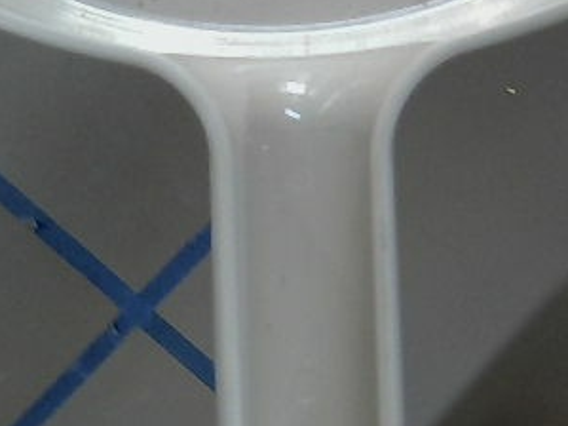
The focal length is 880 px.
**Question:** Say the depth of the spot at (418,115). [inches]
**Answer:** 14.5 inches

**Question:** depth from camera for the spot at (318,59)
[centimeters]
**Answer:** 16.4 centimeters

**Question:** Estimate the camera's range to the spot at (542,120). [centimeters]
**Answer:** 36.9 centimeters

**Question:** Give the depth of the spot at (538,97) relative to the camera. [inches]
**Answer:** 14.5 inches

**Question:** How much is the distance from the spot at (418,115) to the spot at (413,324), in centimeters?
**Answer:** 8.8 centimeters

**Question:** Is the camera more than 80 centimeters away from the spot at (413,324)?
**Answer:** No

